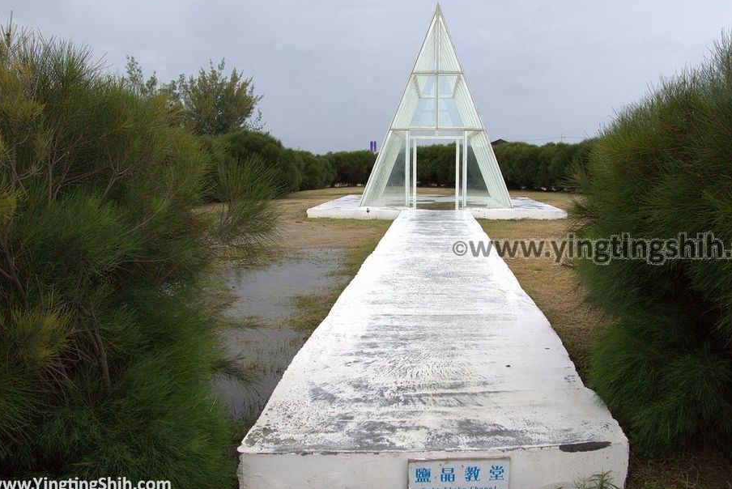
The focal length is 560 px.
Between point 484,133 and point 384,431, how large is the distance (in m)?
11.7

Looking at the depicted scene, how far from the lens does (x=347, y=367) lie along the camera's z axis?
3052 mm

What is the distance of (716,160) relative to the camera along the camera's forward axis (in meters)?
2.10

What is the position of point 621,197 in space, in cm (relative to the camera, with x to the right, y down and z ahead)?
(121, -22, 263)

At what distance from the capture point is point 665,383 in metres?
2.34

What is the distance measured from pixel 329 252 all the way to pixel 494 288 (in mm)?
4167

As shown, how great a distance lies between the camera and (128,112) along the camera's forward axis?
6.53 feet

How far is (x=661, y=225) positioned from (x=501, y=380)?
1.11m

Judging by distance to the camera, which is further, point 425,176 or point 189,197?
point 425,176

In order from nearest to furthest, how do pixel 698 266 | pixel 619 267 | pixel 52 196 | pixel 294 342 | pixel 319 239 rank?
pixel 52 196 < pixel 698 266 < pixel 619 267 < pixel 294 342 < pixel 319 239

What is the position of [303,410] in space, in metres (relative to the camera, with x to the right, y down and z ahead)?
(-0.28, 0.74, 2.50)

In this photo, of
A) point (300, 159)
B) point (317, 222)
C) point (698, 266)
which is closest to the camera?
point (698, 266)

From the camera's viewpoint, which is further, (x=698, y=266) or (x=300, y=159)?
(x=300, y=159)

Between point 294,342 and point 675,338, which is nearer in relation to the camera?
point 675,338

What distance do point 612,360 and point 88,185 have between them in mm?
2280

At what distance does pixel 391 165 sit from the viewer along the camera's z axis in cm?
1433

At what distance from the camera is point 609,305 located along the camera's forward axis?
277cm

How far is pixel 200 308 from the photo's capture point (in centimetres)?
237

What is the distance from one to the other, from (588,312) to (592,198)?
30.6 inches

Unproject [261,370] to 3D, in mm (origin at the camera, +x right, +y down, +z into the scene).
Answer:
(-668, 809, 3624)

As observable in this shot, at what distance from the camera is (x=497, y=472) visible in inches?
82.7

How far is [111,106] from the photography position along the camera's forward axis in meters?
1.98

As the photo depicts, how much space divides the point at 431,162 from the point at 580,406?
22661 millimetres
